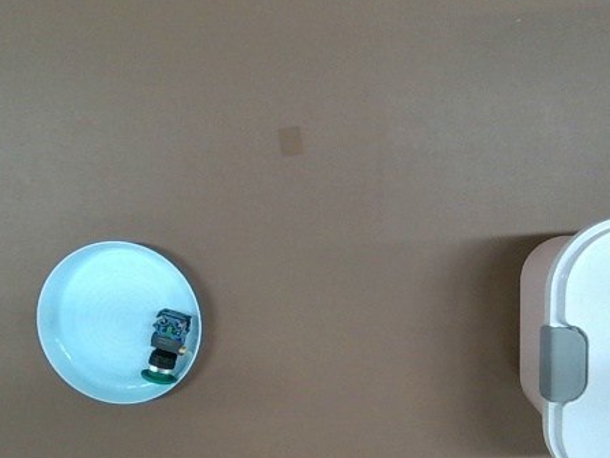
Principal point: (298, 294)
1. Can you work out the 3D position of the blue-and-green switch relative to the camera? Please use x right, y up, z backward and give the numbers in metres.
[-0.142, -0.053, -0.574]
